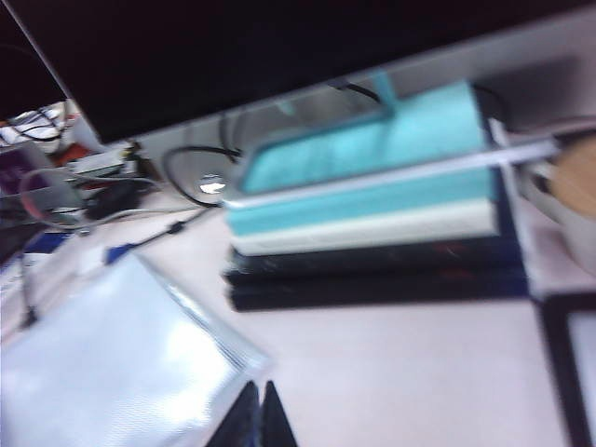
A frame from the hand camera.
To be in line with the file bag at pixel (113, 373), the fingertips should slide 20 centimeters to the left.
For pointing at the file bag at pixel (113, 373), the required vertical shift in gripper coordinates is down.
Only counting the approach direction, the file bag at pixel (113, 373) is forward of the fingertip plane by 23 centimeters.
